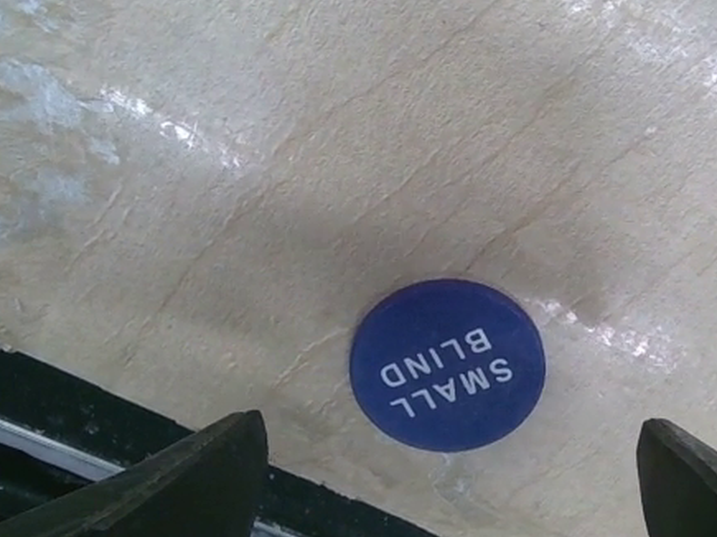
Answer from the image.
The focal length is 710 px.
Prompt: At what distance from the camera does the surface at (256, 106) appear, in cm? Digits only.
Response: 15.4

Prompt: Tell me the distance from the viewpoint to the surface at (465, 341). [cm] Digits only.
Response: 16.7

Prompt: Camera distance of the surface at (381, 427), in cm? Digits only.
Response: 17.9

